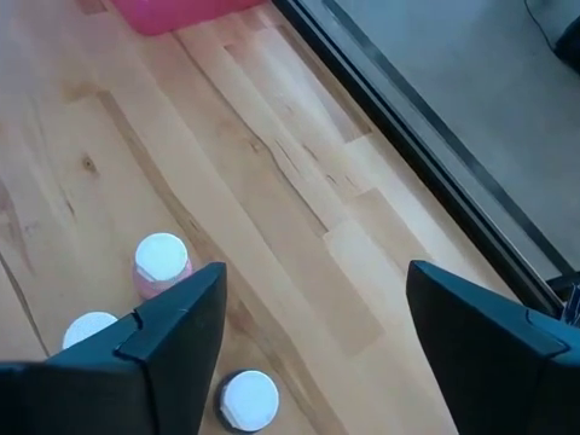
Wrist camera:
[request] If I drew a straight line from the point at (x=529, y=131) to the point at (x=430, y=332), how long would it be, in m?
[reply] 2.115
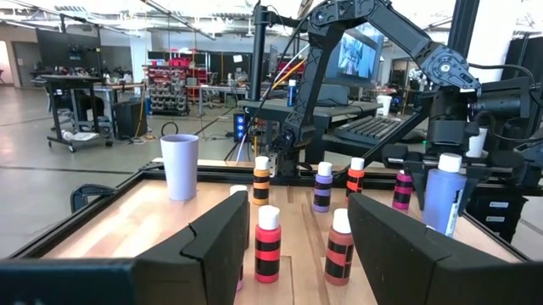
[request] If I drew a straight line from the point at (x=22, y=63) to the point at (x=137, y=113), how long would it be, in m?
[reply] 2.660
